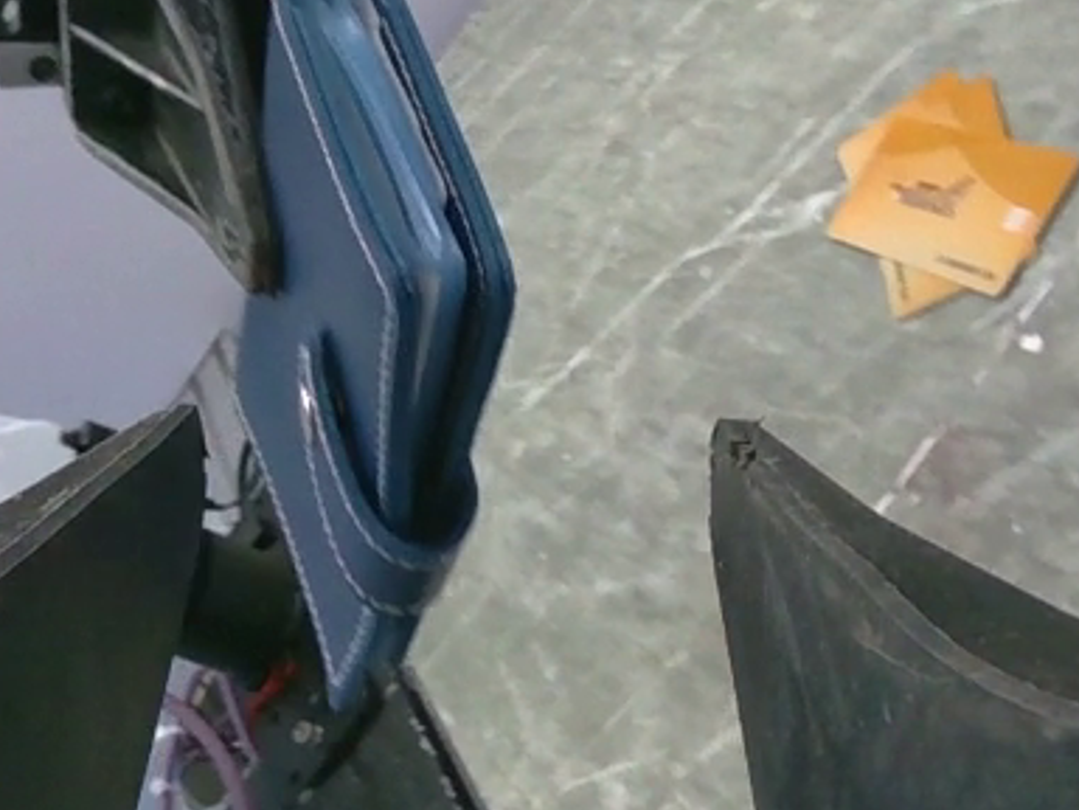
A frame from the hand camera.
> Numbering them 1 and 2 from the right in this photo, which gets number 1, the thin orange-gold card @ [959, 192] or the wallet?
The thin orange-gold card
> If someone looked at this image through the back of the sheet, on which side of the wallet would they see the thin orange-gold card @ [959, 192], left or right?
Left
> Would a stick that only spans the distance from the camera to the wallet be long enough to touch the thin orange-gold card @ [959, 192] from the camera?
No
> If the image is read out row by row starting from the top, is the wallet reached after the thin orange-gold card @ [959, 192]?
Yes
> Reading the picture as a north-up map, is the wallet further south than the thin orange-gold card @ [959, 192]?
Yes
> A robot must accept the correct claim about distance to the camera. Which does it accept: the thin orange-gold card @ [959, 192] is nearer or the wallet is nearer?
The wallet is nearer
